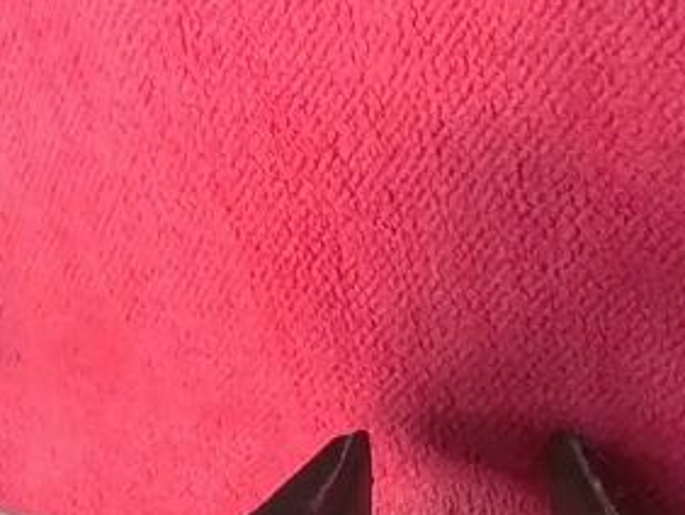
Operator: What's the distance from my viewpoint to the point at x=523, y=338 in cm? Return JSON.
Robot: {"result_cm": 14.3}
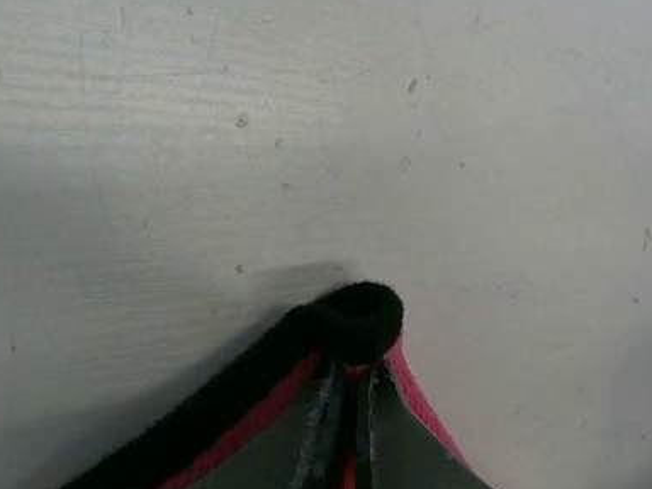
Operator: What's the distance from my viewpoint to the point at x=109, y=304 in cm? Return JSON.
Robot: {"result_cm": 13.2}
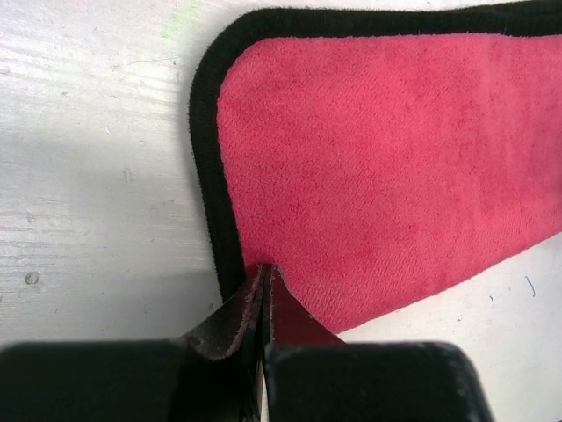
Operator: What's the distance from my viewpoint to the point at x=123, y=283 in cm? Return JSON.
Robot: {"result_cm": 12.7}
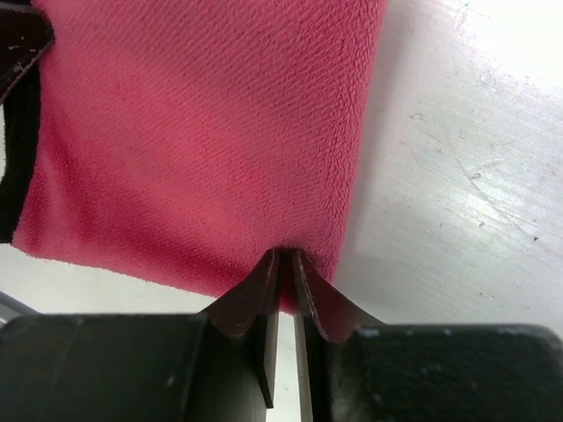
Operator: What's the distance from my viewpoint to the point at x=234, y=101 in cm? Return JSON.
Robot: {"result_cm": 11.9}
